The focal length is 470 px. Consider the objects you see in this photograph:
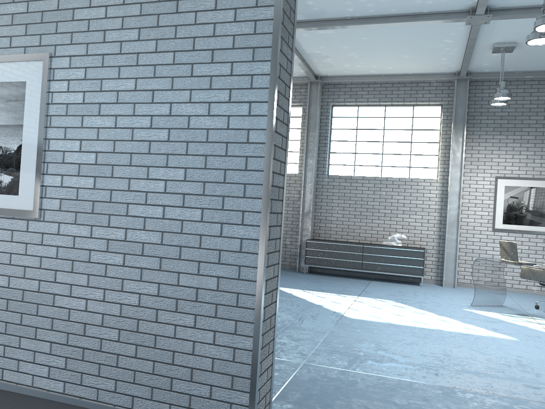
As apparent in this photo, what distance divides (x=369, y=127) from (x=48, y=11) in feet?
25.0

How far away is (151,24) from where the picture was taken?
268 cm

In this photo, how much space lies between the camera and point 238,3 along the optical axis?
2.52 meters

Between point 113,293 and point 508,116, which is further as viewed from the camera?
point 508,116

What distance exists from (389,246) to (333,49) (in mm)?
3695

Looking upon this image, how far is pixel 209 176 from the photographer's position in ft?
8.34

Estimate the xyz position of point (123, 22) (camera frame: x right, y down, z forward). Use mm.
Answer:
(-863, -1058, 2739)

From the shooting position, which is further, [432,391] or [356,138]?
[356,138]

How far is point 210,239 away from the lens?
253 cm

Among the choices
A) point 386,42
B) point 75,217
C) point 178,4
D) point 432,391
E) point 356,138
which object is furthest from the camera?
point 356,138

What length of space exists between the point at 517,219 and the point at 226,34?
7.81 m

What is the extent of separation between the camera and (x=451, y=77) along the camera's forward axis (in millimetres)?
8869

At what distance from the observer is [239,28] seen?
2.51 metres

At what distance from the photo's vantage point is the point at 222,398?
249 cm

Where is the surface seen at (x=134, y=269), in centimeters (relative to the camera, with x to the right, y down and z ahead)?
(-78, 37, 267)

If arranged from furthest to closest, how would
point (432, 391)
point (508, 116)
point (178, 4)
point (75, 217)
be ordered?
1. point (508, 116)
2. point (432, 391)
3. point (75, 217)
4. point (178, 4)

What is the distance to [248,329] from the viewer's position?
245cm

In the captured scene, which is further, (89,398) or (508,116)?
(508,116)

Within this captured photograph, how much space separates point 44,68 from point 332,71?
279 inches

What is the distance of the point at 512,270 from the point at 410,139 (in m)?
3.11

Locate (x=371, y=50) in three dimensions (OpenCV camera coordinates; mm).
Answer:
(1668, -2581, 7934)

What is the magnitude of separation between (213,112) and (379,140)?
7570 mm

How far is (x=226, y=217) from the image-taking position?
2.51 m
